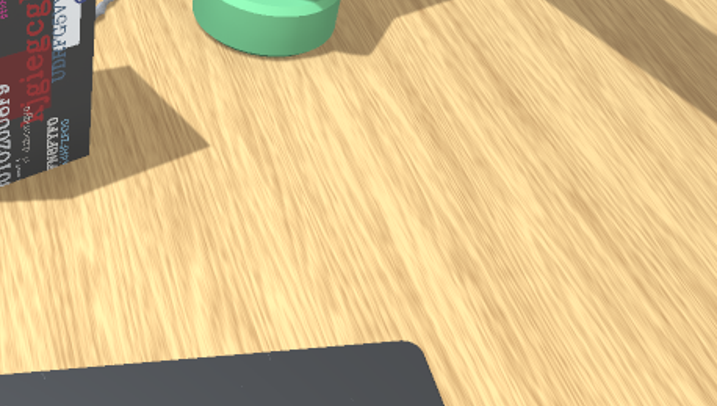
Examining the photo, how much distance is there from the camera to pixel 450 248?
1.871ft

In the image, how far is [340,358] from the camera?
0.49 meters

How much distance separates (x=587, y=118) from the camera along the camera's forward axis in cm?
67.6

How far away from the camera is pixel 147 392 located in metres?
0.46

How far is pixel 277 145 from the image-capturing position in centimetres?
60.4

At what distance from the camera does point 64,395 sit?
44.6cm

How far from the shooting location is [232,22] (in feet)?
2.12
